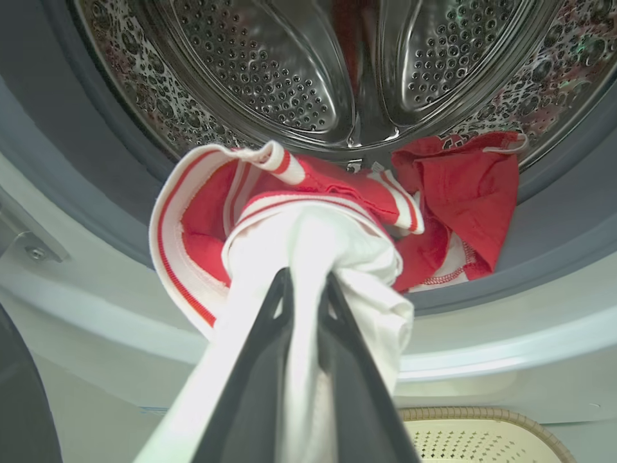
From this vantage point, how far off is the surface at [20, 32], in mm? 121 millimetres
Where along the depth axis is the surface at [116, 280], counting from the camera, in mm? 198 millimetres
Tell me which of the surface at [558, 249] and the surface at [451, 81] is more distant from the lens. the surface at [451, 81]
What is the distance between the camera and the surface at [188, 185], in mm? 123 millimetres
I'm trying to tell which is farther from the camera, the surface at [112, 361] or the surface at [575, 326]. the surface at [112, 361]
